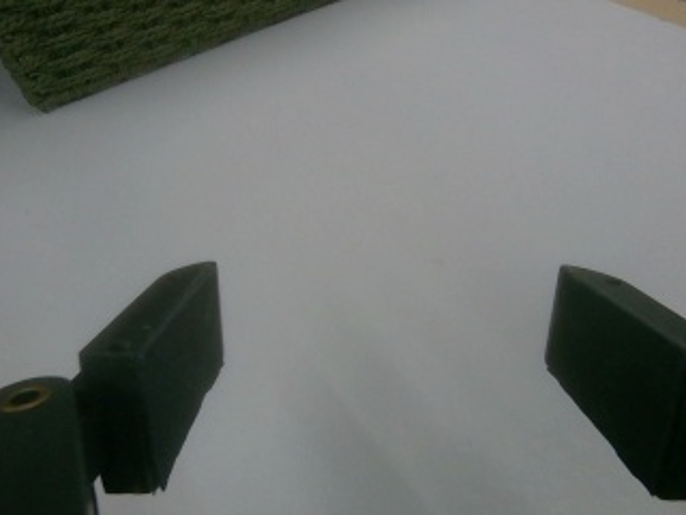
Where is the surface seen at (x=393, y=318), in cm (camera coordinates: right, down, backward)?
(2.2, 2.6, -20.0)

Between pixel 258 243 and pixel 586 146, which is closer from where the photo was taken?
pixel 258 243

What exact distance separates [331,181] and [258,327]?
95 millimetres

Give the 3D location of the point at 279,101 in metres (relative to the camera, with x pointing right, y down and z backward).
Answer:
(-0.041, -0.101, -0.301)

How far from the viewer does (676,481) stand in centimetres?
7.0

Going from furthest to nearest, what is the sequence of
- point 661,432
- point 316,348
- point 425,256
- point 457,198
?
point 457,198 → point 425,256 → point 316,348 → point 661,432

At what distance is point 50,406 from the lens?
0.205 ft

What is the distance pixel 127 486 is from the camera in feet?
0.229

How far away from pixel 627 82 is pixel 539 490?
272mm

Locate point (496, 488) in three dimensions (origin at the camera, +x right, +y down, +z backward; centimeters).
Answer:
(5.2, 7.9, -15.8)

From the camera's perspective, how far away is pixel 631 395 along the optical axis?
76 mm

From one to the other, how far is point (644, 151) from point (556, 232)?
9.0 cm

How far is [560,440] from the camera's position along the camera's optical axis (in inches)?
6.56

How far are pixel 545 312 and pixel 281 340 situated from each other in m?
0.113

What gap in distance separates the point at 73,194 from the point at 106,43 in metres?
0.117

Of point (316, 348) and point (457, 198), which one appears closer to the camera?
point (316, 348)

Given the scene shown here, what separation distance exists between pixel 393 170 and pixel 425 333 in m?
0.102

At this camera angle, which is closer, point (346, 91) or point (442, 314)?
point (442, 314)

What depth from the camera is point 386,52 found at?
0.334 metres

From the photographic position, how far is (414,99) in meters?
0.298

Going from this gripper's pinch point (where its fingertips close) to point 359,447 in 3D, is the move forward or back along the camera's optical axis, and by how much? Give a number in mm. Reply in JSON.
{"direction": "forward", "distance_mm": 55}

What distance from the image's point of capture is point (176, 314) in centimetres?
7.8

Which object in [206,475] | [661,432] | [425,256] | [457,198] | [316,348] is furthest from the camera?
[457,198]

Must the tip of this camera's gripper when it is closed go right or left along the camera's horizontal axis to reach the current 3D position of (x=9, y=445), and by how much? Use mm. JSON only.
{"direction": "left", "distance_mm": 49}

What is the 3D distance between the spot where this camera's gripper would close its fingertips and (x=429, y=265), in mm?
109

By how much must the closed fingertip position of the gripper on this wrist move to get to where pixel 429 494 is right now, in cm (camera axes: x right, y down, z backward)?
(2.1, 7.2, -4.5)

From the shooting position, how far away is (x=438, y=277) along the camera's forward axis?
21.2cm
